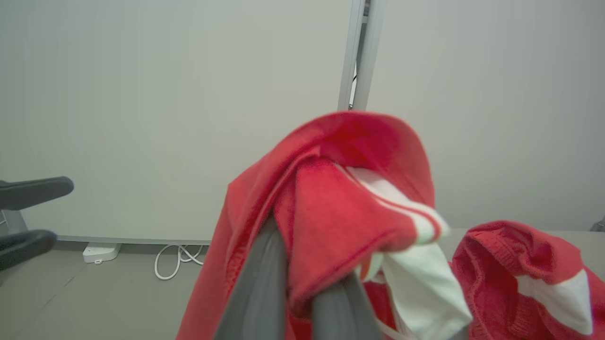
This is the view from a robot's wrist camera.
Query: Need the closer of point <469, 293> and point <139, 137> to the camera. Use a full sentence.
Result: Comparing how far point <469, 293> and point <139, 137> are from the camera, the nearer is point <469, 293>.
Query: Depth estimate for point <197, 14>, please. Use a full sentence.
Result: The photo places point <197, 14> at a depth of 51.2cm.
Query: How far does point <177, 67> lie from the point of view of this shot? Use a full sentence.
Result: Point <177, 67> is at a depth of 54.9cm.
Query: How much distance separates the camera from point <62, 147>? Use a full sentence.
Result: The z-distance from the camera to point <62, 147> is 59.1cm.
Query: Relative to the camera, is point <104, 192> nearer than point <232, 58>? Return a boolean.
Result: false
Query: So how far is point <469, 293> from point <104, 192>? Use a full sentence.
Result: In the real scene, point <469, 293> and point <104, 192> are separated by 85.5cm, point to point.
